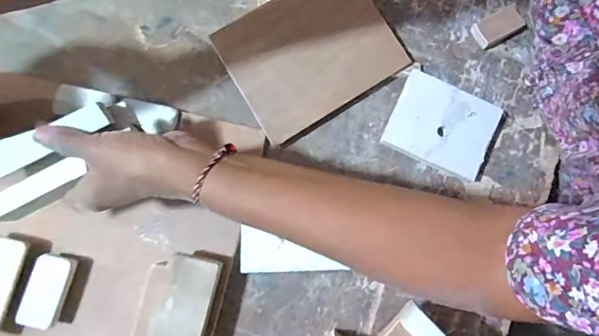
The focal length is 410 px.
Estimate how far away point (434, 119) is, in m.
0.41
